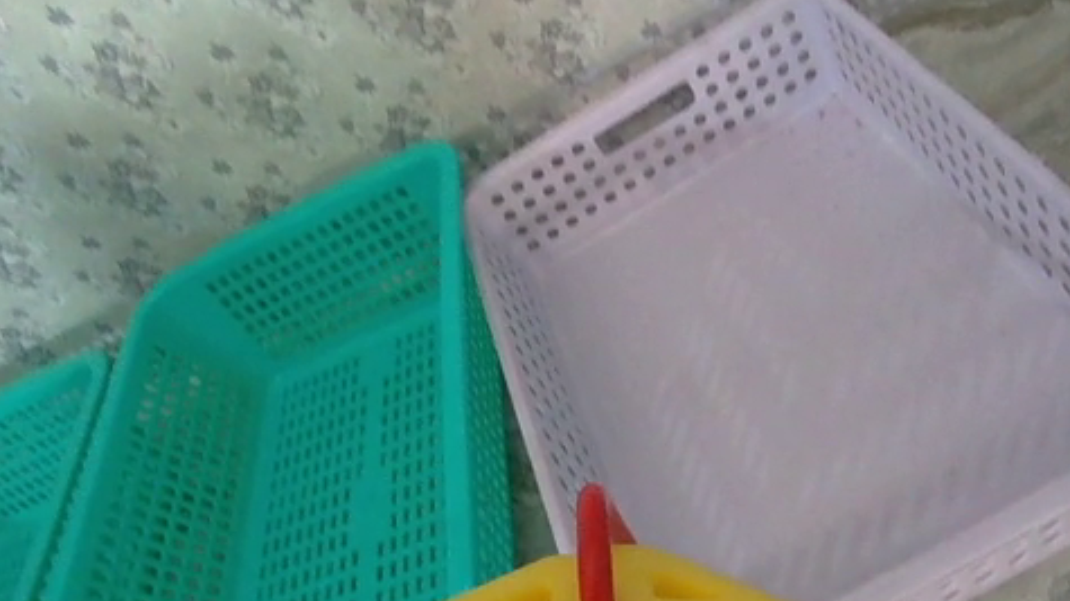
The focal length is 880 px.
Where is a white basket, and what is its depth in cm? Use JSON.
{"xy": [863, 368], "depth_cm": 43.9}
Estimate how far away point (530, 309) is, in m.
0.530
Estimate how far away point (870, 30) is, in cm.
46.6
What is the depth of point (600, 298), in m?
0.548
